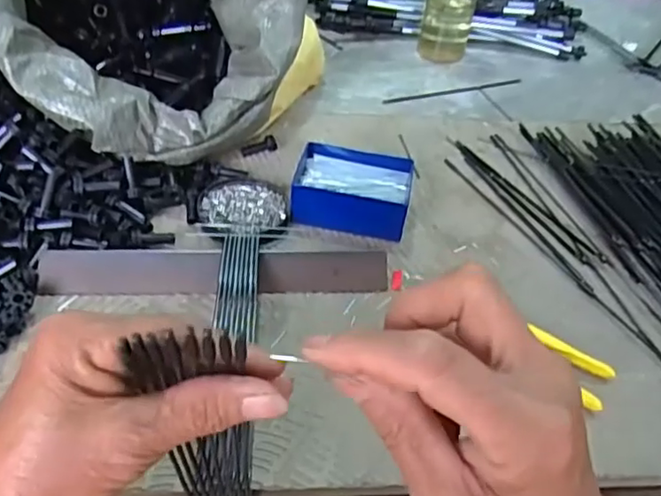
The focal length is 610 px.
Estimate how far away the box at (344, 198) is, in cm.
58.9
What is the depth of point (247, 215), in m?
0.57
